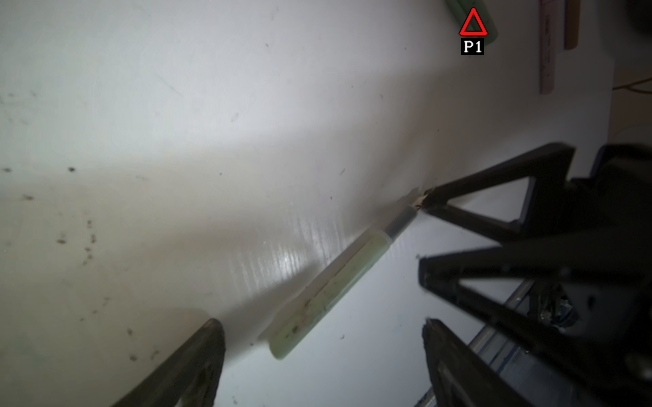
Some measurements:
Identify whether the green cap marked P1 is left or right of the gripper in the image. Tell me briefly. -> From what I can see, right.
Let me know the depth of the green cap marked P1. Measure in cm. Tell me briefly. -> Estimated at 15.6 centimetres.
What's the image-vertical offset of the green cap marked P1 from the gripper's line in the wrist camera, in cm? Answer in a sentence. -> It's 12.2 centimetres up.
